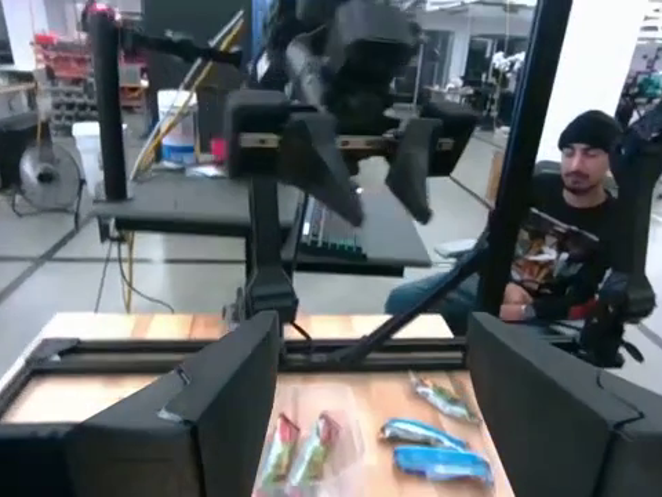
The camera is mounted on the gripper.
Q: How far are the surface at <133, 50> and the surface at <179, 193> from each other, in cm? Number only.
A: 32.9
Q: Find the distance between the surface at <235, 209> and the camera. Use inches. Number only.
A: 40.9
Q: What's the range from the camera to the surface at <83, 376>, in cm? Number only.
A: 70.0
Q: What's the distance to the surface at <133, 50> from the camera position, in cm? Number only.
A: 92.9
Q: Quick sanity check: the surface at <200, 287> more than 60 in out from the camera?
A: Yes
